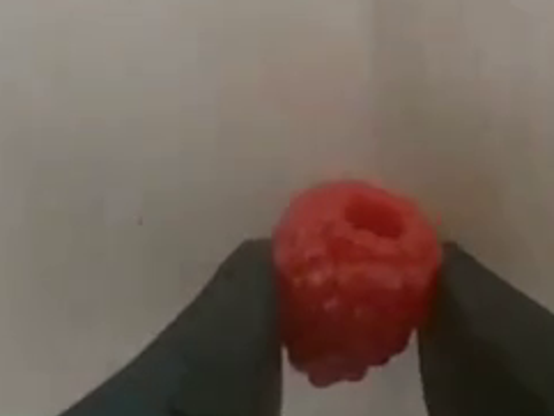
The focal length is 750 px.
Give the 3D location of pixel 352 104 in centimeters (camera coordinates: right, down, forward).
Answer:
(1.1, -1.5, 10.9)

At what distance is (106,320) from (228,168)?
0.031 metres

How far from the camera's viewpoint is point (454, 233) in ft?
0.367

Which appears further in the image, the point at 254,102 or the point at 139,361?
the point at 254,102

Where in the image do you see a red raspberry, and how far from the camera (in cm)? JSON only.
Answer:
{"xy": [357, 281], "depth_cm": 8.8}

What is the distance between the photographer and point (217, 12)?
0.108 metres

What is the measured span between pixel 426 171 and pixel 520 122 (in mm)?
15

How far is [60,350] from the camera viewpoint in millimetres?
119

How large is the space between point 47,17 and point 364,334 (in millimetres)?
65

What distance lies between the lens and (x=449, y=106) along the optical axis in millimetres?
108

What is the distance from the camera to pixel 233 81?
0.109 m

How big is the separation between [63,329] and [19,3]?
0.165 ft

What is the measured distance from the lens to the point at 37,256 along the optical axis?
0.116 meters

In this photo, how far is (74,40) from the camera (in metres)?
0.109

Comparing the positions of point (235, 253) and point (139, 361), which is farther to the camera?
point (235, 253)

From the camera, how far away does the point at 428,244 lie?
0.305 ft

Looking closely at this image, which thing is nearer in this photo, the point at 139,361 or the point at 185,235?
the point at 139,361

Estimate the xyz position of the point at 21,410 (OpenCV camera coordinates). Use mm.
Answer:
(-41, 32, 121)
